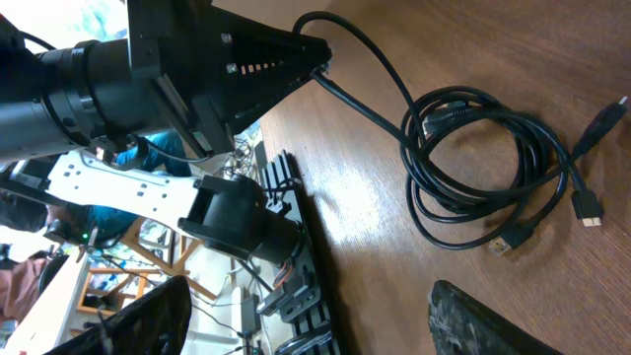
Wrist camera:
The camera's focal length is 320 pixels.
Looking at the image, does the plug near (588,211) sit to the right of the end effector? yes
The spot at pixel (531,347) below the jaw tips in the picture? yes
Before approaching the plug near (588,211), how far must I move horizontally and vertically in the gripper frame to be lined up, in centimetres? right 21.0 centimetres, down 5.4 centimetres
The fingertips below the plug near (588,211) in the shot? yes
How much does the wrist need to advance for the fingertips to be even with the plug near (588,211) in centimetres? 14.0 centimetres
